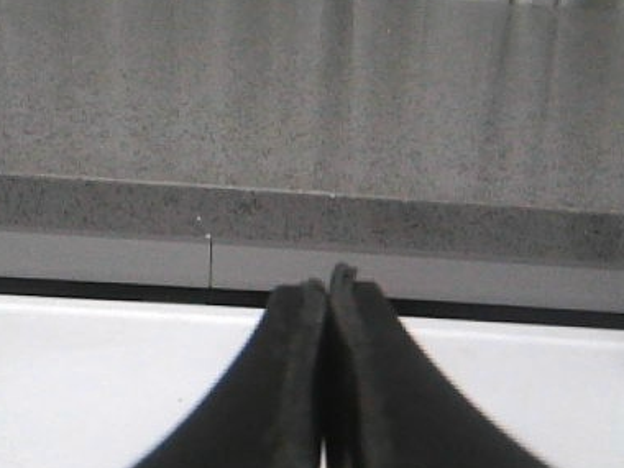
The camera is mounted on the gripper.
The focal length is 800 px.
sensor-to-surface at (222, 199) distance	53 cm
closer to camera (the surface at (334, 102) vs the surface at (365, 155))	The surface at (365, 155)
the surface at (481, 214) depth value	53 cm
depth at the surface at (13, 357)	52 cm
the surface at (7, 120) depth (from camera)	60 cm
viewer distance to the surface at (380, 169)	57 cm
